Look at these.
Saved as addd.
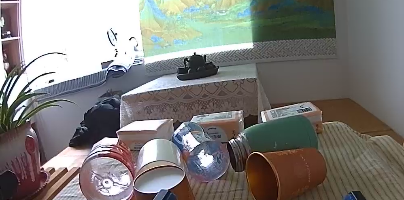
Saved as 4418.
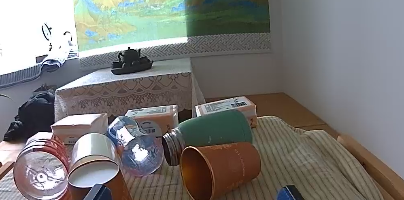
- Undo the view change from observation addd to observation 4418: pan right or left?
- Left
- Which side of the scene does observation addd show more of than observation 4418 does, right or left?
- Left
